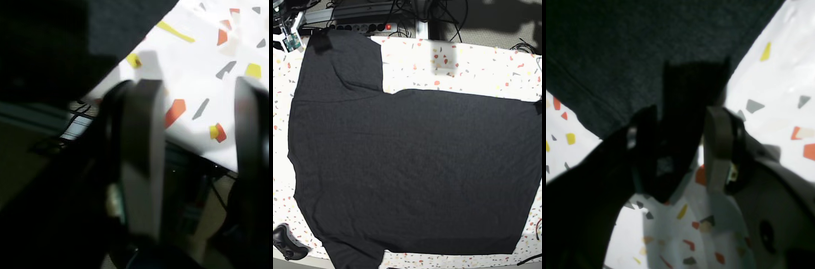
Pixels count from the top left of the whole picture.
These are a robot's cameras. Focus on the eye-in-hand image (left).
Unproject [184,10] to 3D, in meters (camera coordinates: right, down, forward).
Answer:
(0.030, -0.072, 0.220)

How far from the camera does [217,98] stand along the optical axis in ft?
0.781

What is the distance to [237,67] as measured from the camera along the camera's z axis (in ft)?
0.779

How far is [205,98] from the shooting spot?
23.6 centimetres

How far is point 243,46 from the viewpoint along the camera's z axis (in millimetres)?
236

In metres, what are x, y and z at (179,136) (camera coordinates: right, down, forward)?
(0.028, 0.001, 0.235)

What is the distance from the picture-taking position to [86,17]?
202 millimetres

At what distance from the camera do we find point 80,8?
20.1 centimetres

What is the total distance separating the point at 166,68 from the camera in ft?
0.737

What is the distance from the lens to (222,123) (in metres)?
0.242

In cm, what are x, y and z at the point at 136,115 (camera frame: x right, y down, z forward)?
(0.1, -0.4, 9.0)

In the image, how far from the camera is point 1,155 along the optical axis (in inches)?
36.47
